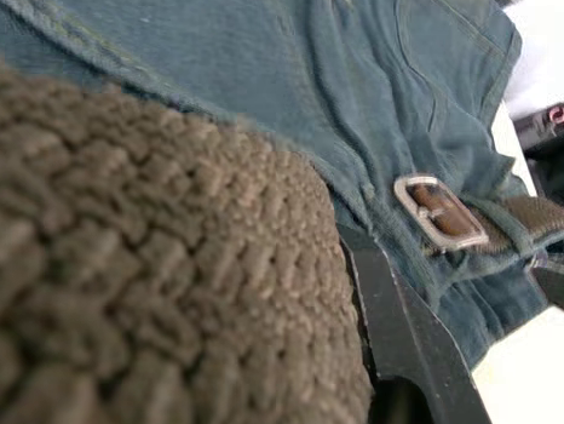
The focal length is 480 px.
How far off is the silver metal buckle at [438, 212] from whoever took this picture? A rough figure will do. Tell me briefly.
About 224 mm.
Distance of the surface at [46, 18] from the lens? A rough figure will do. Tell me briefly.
I'd estimate 122 mm.
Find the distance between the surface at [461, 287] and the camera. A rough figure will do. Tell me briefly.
Its depth is about 235 mm.
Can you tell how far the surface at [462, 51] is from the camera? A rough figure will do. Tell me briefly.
Approximately 408 mm.
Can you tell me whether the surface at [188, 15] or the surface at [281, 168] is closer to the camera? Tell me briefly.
That's the surface at [281, 168].
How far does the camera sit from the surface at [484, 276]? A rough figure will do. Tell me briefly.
Estimated at 247 mm.
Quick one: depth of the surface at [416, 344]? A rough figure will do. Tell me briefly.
Close to 64 mm.
